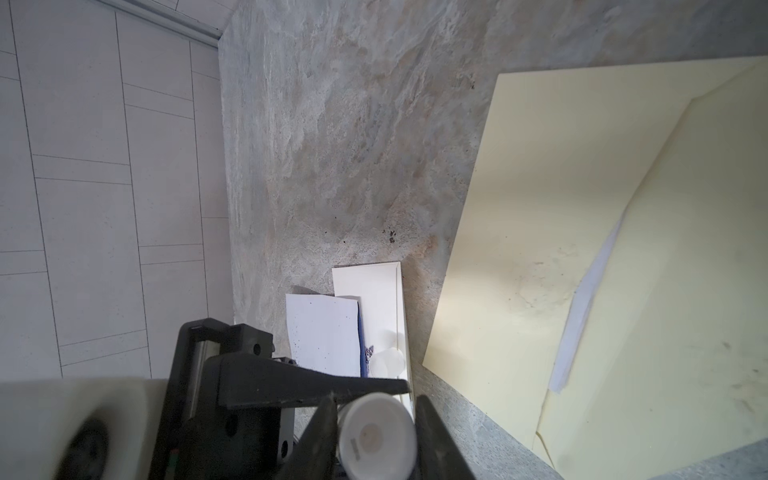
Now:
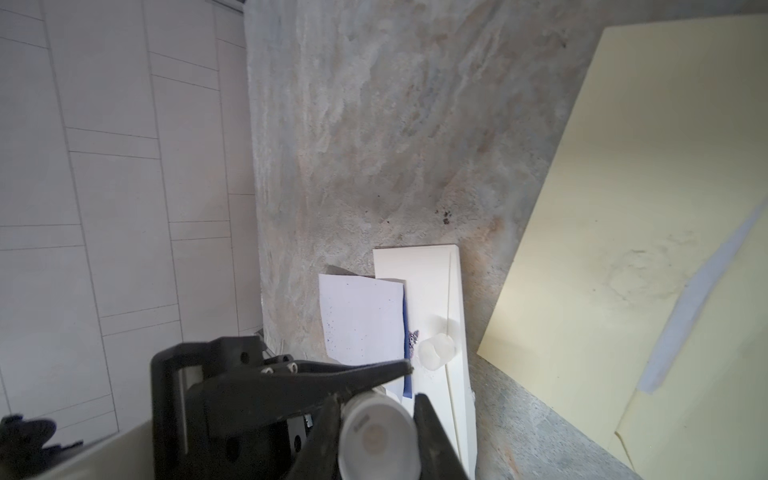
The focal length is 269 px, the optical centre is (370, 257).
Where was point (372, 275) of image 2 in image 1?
[332, 293]
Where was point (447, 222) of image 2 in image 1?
[392, 241]
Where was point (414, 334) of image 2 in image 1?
[370, 349]
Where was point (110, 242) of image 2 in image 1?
[75, 267]
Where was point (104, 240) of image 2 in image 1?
[68, 266]
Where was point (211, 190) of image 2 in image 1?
[184, 214]
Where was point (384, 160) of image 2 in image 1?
[339, 184]
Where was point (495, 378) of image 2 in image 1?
[439, 388]
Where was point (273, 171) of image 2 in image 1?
[244, 195]
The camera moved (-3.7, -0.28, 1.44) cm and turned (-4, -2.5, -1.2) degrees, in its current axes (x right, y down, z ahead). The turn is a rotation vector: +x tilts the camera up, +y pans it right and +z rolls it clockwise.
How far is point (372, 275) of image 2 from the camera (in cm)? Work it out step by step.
Same point in image 1: (332, 293)
Lens distortion: small
With the camera's turn undone = (332, 293) rotated by (4, 2.5, 1.2) degrees = (344, 273)
Disparity in x = 344 - 372 = -28 px
Pixels from centre = 344 - 370 = -26 px
Depth = (focal length × move right - pixels from centre × move ahead) / disparity = (269 × (-3.7) - (-26) × 1.44) / (-28) = (-995.3 - (-37.44)) / (-28) = -957.86 / (-28) = 34.2 cm
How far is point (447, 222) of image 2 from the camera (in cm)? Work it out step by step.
Same point in image 1: (392, 241)
Lens distortion: small
With the camera's turn undone = (392, 241) rotated by (4, 2.5, 1.2) degrees = (405, 223)
Disparity in x = 405 - 447 = -42 px
Pixels from centre = 405 - 370 = 35 px
Depth = (focal length × move right - pixels from centre × move ahead) / disparity = (269 × (-3.7) - 35 × 1.44) / (-42) = (-995.3 - 50.4) / (-42) = -1045.7 / (-42) = 24.9 cm
